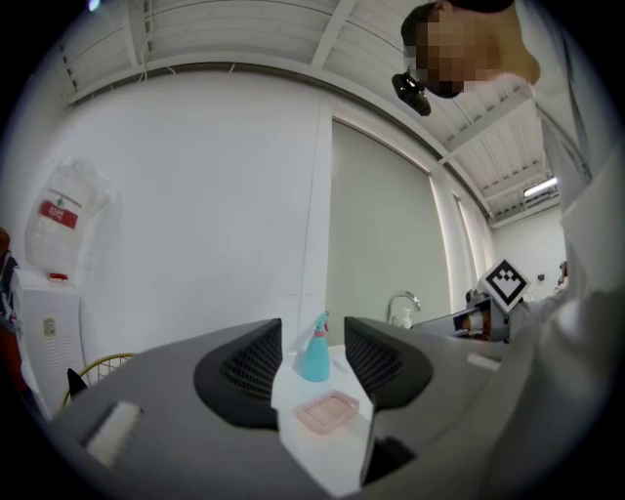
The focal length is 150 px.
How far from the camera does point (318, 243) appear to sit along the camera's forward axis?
1.916 feet

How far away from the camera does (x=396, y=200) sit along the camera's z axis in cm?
112.2

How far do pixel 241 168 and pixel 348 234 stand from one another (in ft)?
2.095

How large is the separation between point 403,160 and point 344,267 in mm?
1579

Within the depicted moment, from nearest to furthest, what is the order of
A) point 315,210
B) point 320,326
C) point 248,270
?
point 320,326 < point 248,270 < point 315,210

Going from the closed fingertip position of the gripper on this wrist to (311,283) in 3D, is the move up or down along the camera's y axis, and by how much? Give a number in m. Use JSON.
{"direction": "down", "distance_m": 0.077}

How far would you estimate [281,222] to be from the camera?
21.66 inches

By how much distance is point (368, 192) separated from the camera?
1.002 m

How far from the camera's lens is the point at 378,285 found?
2.739 ft

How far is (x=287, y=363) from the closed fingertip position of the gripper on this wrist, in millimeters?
439

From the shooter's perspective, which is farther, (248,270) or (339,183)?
(339,183)

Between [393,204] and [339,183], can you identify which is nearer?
[339,183]

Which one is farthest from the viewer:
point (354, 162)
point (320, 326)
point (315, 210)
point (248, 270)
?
point (354, 162)

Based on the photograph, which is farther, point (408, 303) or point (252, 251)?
point (408, 303)

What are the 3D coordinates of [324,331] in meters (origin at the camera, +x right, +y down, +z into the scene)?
(0.031, 0.248, 0.404)

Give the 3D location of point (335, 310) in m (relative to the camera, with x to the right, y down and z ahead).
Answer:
(0.105, 0.309, 0.699)

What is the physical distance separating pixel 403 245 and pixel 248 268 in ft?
3.452

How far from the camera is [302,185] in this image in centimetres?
62.9

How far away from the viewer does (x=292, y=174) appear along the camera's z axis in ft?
2.055

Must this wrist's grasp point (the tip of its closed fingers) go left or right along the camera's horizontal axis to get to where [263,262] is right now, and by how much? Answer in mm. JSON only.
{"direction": "left", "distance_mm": 184}

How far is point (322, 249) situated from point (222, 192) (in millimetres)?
454

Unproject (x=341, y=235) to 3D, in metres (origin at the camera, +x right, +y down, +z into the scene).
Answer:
(0.151, -0.070, 0.817)

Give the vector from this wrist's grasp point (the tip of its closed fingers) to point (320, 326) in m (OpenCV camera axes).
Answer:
(0.011, 0.180, 0.298)

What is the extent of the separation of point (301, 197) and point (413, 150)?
5.486 feet

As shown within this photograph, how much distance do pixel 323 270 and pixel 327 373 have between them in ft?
1.161

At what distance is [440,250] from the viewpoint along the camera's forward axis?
1.256 m

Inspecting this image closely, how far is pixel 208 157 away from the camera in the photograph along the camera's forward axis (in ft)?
1.650
